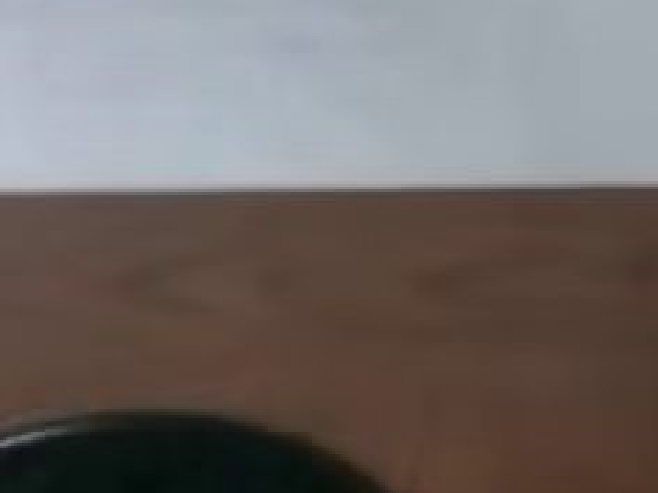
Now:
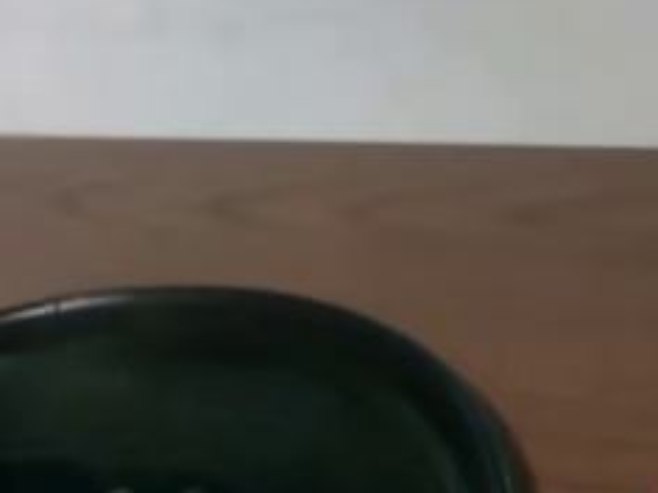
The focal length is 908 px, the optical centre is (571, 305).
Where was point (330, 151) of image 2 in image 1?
[236, 205]
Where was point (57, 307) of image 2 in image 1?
out of view
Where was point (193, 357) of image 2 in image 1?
[140, 486]
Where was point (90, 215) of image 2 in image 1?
[6, 304]
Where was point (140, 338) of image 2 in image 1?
[86, 467]
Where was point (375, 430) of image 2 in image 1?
out of view
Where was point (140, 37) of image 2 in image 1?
[26, 99]
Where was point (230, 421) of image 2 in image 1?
out of view
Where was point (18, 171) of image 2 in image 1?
out of view
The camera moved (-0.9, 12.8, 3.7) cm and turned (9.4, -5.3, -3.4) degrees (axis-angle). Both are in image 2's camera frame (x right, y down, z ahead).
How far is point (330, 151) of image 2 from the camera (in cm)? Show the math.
Match in image 1: (236, 205)
Lens distortion: small
Corrected for the turn = (236, 205) rotated by (-9.4, 5.3, 3.4) degrees = (332, 339)
Parallax in y = 339 - 151 = 188 px
Pixels from centre = 339 - 305 = 34 px
Depth = (focal length × move down - pixels from centre × move ahead) / parallax = (908 × 12.8 - 34 × 3.7) / 188 = (11622.4 - 125.8) / 188 = 11496.6 / 188 = 61.2 cm
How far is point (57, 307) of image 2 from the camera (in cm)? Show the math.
Match in image 1: out of view, so can't triangulate
Depth by eye ≈ 42.9 cm
